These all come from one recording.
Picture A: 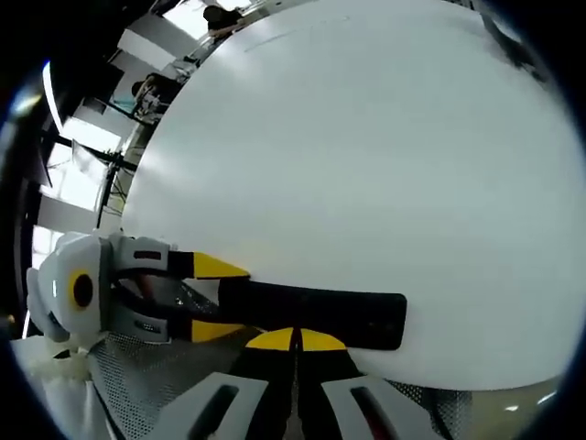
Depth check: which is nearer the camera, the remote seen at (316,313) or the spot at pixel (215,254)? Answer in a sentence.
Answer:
It's the remote seen at (316,313).
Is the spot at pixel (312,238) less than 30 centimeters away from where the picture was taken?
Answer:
yes
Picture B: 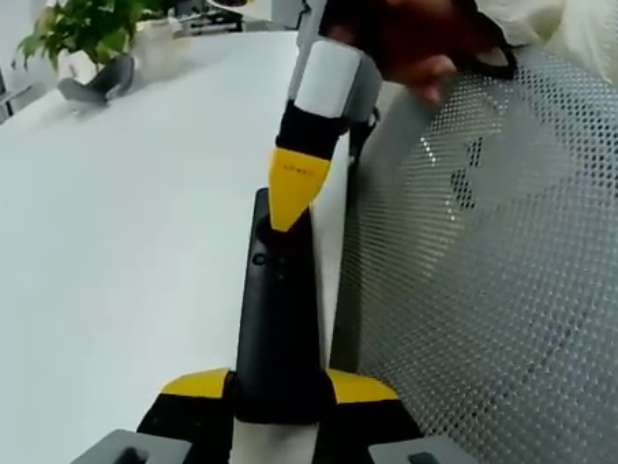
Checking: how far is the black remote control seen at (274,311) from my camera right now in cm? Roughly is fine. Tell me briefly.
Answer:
14 centimeters or so.
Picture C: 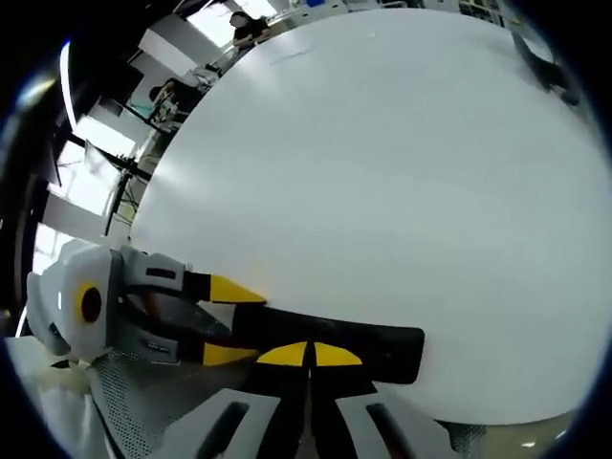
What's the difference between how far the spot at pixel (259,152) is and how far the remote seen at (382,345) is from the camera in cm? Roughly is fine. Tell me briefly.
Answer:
by 13 centimeters
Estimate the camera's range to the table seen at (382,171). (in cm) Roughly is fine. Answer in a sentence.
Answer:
The depth is 15 centimeters.
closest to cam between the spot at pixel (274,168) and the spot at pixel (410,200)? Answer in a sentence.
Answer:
The spot at pixel (410,200) is closer.
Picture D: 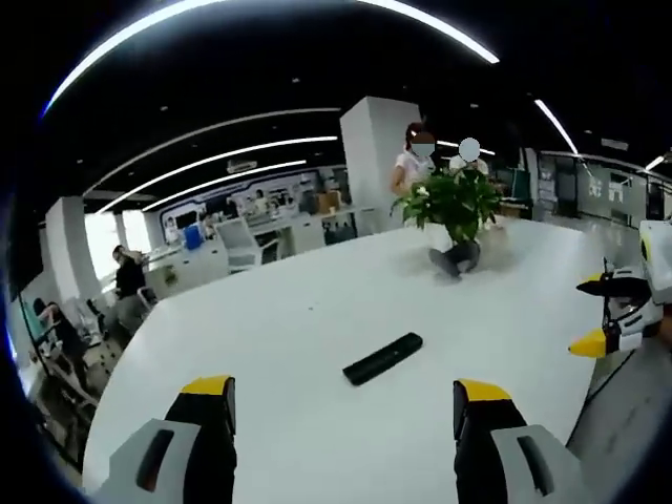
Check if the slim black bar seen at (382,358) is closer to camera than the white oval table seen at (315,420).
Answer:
no
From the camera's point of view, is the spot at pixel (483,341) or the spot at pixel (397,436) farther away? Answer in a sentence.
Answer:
It's the spot at pixel (483,341).
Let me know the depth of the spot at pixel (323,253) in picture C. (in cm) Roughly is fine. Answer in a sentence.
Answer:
That's 16 centimeters.
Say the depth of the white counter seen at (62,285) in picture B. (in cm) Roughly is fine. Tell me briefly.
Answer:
14 centimeters, roughly.
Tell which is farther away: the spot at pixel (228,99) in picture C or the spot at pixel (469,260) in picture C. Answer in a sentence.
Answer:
The spot at pixel (228,99) in picture C is deeper.
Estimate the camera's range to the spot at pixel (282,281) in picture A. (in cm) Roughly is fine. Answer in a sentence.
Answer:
The spot at pixel (282,281) in picture A sits about 15 centimeters away.
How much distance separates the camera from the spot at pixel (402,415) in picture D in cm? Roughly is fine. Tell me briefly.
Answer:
Roughly 25 centimeters from the viewpoint.
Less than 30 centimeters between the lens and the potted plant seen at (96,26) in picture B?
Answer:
no
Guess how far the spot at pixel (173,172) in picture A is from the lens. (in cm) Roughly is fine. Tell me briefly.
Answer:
Around 31 centimeters.
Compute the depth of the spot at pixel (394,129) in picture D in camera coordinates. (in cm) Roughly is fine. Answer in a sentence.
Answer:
The camera is 270 centimeters from the spot at pixel (394,129) in picture D.
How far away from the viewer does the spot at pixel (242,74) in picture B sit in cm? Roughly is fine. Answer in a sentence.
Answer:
Its depth is about 49 centimeters.
